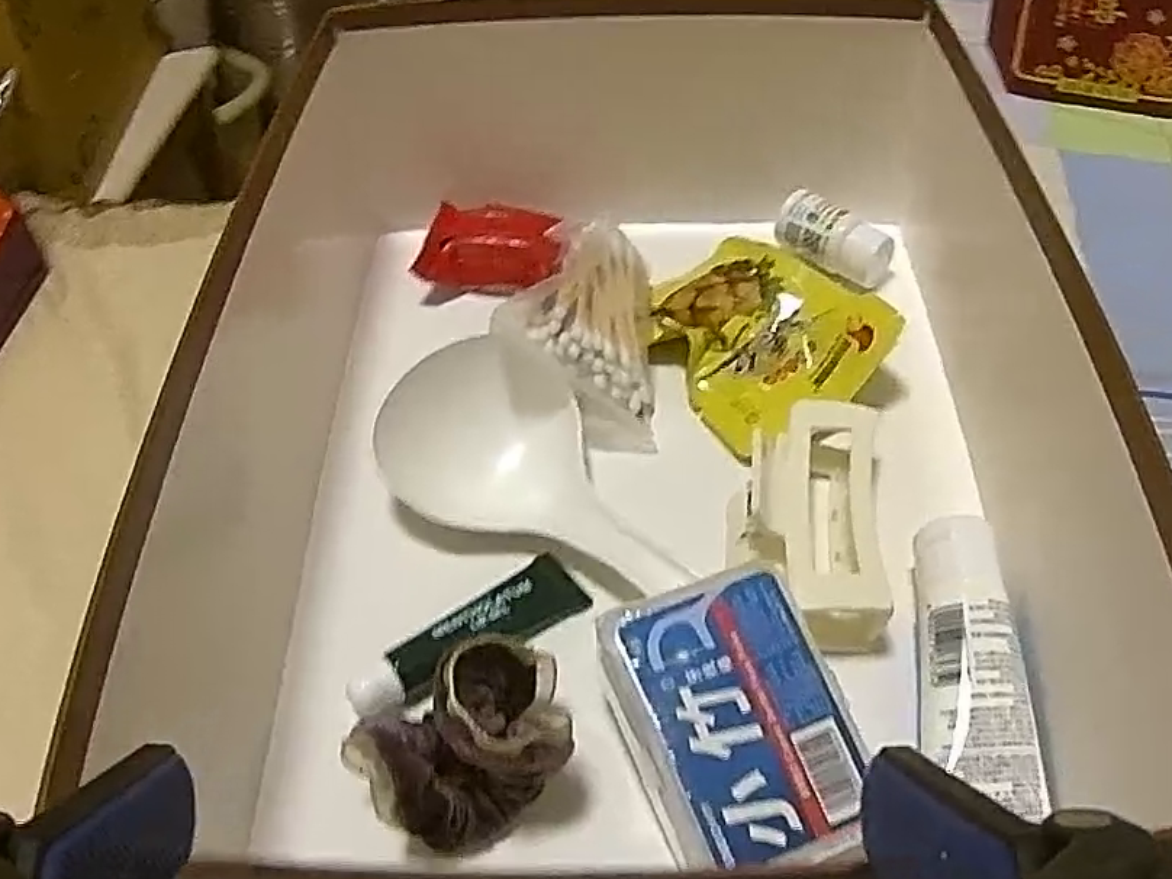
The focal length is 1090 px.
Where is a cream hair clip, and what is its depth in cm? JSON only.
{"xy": [827, 517], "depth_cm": 35.0}
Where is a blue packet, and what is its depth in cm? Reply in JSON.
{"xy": [733, 720], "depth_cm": 28.7}
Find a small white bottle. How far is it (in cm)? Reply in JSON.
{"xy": [834, 237], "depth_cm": 43.8}
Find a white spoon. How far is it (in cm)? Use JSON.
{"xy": [479, 451], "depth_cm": 38.5}
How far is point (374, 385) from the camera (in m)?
0.436
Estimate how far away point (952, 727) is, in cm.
30.1
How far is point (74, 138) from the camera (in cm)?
111.5
